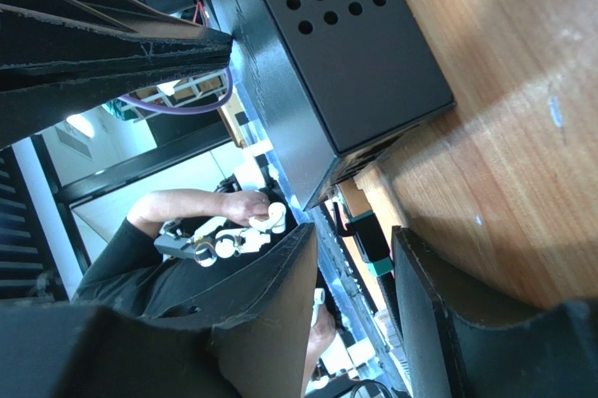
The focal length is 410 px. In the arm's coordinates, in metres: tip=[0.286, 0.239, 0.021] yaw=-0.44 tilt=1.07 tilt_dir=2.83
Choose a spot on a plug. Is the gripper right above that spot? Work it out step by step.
Plug: at (372, 241)
Going straight down, the gripper lands at: (393, 214)
Offset right in the image ~ 0.010 m (measured parallel to the ground, though from here the point appears left of the landing spot)
Offset up in the image ~ 0.010 m (measured parallel to the ground, though from here the point appears below the landing spot)
Image right, in the arm's axes = (cos(yaw), sin(yaw)) = (cos(-0.44), sin(-0.44)) = (0.905, -0.426)
Image up, in the arm's axes = (-sin(yaw), cos(yaw)) = (0.426, 0.905)
Move = offset right * image right + offset up * image up = 0.010 * (0.905, -0.426) + 0.010 * (0.426, 0.905) = (0.013, 0.005) m
Target = tip + move = (0.286, 0.239) + (0.013, 0.005) = (0.299, 0.244) m
Distance to move = sqrt(0.013**2 + 0.005**2) = 0.014 m
Lined up (within 0.02 m)? 0.014 < 0.02, so yes
